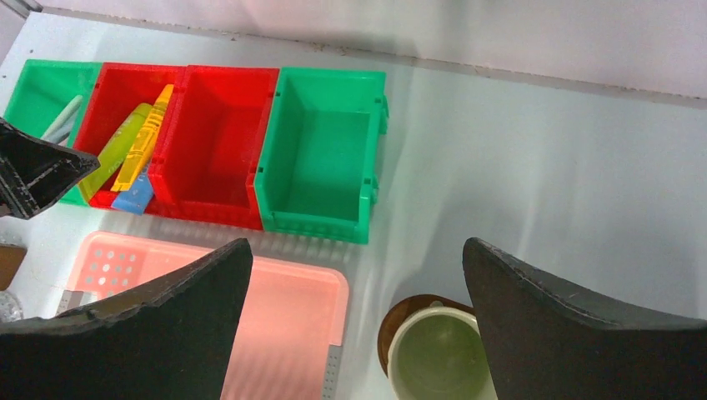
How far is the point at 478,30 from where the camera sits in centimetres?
40.3

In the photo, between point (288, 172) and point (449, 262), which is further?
point (288, 172)

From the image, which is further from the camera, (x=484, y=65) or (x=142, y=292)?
(x=484, y=65)

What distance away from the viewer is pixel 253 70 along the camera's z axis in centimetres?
40.8

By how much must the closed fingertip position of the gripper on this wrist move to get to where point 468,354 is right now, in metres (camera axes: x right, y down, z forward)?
(0.107, 0.128, 0.189)

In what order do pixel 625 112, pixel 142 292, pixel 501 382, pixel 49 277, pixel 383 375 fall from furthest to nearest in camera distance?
1. pixel 49 277
2. pixel 625 112
3. pixel 383 375
4. pixel 501 382
5. pixel 142 292

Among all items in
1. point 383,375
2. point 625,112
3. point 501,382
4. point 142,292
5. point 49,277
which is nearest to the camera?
point 142,292

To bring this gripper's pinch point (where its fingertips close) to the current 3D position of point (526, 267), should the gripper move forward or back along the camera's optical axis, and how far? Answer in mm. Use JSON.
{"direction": "back", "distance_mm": 44}

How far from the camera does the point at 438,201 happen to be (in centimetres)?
41.5

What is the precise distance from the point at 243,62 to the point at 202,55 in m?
0.071

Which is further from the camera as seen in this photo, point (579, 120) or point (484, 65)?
point (484, 65)

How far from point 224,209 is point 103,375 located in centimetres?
36.1

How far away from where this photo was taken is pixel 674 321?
0.062m

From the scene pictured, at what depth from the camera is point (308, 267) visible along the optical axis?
339 mm

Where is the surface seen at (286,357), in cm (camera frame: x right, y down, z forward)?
(-7.7, 17.3, 39.5)

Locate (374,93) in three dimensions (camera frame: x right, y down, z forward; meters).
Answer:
(0.019, -0.112, 0.374)

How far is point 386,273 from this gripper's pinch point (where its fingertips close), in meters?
0.263

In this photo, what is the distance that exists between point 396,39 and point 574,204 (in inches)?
11.42

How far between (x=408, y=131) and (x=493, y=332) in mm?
354

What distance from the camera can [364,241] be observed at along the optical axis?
1.258 feet

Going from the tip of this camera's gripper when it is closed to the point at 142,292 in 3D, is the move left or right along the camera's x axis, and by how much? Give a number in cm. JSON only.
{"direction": "left", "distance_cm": 5.2}

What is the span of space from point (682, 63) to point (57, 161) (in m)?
0.614

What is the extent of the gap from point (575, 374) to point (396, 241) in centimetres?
33.9

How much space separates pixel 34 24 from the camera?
1.990 feet

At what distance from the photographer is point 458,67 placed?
46.2 centimetres

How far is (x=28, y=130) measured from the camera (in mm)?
473

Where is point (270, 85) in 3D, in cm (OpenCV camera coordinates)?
(-9.6, -13.0, 40.0)
